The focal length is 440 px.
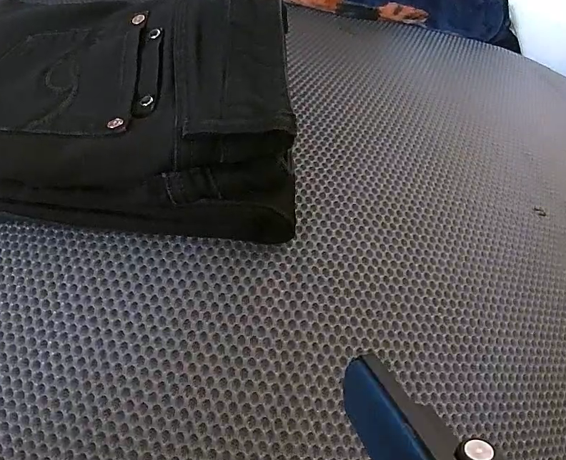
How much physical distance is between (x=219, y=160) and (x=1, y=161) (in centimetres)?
12.0

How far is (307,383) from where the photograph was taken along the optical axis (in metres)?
0.194

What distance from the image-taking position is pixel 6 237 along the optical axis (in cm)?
21.1

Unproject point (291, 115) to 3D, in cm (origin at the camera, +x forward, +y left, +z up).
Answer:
(21.7, -0.6, 5.7)

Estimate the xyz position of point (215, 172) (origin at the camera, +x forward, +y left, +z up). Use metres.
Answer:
(0.218, 0.033, 0.029)

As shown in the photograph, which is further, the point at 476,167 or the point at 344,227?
the point at 476,167

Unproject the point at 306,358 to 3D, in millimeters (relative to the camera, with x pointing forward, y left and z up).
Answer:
(204, -13, -60)

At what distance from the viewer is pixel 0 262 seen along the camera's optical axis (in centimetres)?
20.2

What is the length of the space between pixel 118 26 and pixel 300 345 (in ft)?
0.828

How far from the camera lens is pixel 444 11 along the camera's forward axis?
0.438 metres

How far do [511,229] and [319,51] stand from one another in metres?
0.227

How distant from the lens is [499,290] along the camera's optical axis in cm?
25.1

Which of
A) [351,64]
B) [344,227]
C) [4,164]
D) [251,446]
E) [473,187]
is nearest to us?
[251,446]

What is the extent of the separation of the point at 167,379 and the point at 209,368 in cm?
1.9

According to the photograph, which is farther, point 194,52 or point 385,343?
point 194,52

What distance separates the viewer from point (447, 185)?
300mm

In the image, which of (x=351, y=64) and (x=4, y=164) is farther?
(x=351, y=64)

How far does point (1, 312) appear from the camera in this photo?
18.3 centimetres

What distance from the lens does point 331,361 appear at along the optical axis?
0.677 feet

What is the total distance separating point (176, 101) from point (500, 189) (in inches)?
9.59

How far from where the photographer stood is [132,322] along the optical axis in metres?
0.196

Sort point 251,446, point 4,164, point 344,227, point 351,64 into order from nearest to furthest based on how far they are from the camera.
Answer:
point 251,446
point 4,164
point 344,227
point 351,64

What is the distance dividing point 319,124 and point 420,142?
8.1cm
